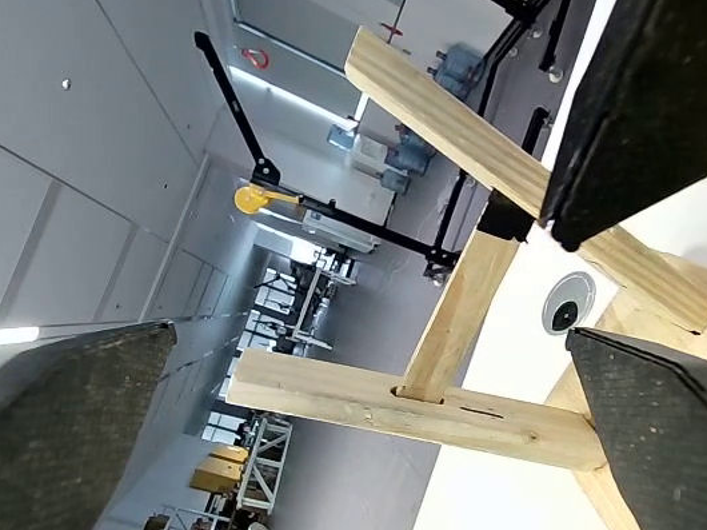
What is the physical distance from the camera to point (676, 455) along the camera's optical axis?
0.060m

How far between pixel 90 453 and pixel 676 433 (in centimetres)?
10.0

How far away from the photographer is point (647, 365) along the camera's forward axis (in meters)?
0.068

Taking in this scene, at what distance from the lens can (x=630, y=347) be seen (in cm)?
7.4

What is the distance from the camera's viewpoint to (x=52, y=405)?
63 millimetres

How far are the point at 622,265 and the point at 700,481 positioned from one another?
0.161 meters

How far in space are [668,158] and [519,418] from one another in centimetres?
18.2

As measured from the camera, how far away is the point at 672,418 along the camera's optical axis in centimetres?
6.1

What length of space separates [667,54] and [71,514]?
0.437 ft

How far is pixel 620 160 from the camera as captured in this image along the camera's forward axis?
8.0 cm

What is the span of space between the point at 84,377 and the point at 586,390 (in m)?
0.102

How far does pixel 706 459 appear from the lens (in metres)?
0.055

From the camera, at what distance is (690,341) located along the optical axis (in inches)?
7.67

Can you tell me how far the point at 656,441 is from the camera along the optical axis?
65 mm

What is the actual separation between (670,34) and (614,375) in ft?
0.212

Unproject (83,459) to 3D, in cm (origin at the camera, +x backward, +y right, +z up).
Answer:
(-7.0, -4.6, -3.4)

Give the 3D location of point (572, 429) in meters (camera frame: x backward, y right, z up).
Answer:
(-0.224, 0.130, -0.097)

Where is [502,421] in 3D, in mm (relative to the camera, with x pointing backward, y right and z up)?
(-217, 84, -88)
